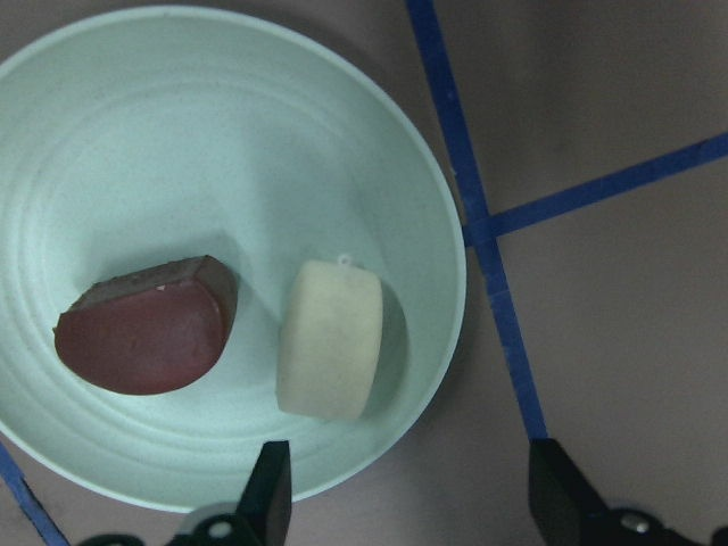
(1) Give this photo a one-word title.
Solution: Plate
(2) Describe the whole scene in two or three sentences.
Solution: A pale green plate holds a dark red piece with a brownish side and a cream-coloured block-shaped piece. It sits on a grey-brown surface marked with strips of blue tape. Two dark gripper fingers reach in from the bottom edge.
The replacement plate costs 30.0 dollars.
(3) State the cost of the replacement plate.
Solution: The replacement plate costs 30.0 dollars.
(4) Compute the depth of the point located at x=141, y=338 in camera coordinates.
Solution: 0.185 m
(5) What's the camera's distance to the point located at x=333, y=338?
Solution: 0.209 m
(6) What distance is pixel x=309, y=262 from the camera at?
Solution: 0.219 m
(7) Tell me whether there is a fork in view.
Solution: No, there isn't one.
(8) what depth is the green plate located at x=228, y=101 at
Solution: 0.196 m
